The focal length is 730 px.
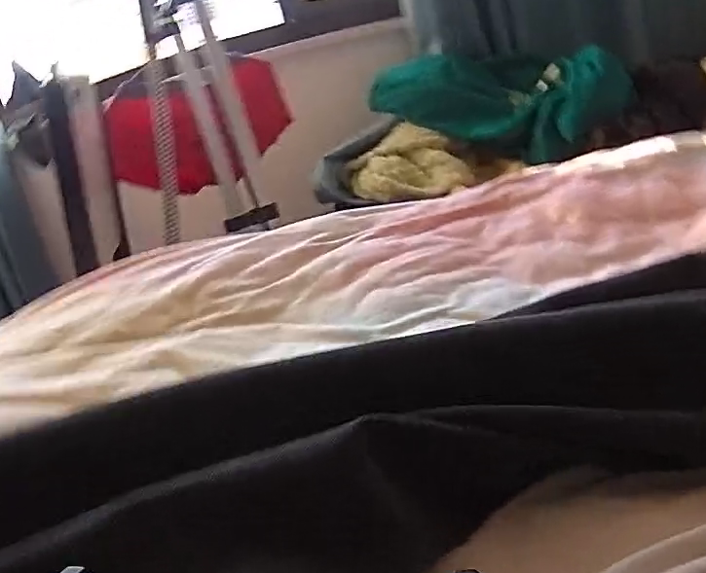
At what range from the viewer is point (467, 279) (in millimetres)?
539

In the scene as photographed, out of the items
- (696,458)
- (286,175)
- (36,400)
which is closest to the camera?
(696,458)

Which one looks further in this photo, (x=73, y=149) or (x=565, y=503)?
(x=73, y=149)

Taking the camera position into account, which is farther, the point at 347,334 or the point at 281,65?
the point at 281,65

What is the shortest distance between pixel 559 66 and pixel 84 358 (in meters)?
1.261

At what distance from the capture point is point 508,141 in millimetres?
1514

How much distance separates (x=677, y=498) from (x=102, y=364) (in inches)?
15.56

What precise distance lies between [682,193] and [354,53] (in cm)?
132.6

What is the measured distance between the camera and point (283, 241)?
0.649 metres

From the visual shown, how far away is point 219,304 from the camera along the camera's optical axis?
0.569 metres

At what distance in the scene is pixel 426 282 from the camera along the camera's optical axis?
543 mm

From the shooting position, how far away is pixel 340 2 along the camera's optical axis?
71.45 inches

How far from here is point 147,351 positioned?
0.506 metres

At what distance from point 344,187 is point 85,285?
999 millimetres

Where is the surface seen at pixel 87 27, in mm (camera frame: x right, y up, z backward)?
(-691, 727, -1799)

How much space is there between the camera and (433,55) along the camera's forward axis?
161.8cm

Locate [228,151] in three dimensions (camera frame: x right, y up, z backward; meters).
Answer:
(-0.226, 0.256, -1.330)
